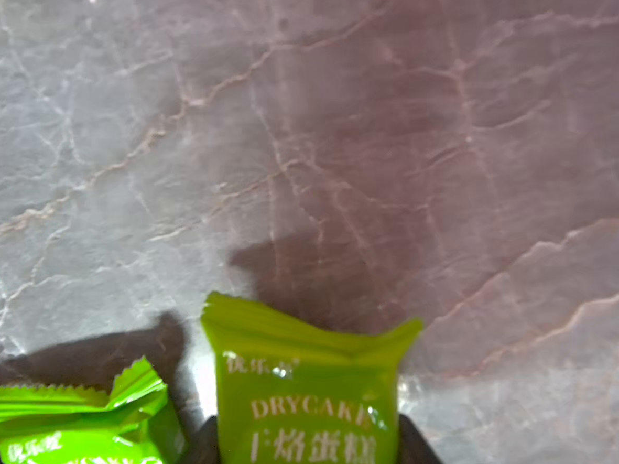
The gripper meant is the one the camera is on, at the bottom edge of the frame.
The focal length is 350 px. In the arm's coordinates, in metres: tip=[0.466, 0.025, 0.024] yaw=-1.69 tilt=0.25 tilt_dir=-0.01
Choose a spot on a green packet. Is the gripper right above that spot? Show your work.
Green packet: pixel (306, 382)
Where the gripper would land: (304, 440)
Gap right in the picture ≈ 0.000 m
Gap up in the picture ≈ 0.023 m
Picture right, in the arm's axes = (cos(yaw), sin(yaw)) = (cos(-1.69), sin(-1.69)) = (-0.119, -0.993)
Picture up, in the arm's axes = (-sin(yaw), cos(yaw)) = (0.993, -0.119)
Move = gap right · picture right + gap up · picture up = 0.000 · (-0.119, -0.993) + 0.023 · (0.993, -0.119) = (0.023, -0.003) m
Target = tip + move = (0.466, 0.025) + (0.023, -0.003) = (0.489, 0.022) m
Length of the move = √(0.023² + (-0.003)²) = 0.023 m
Lined up (within 0.02 m)? 0.023 ≥ 0.02, so no
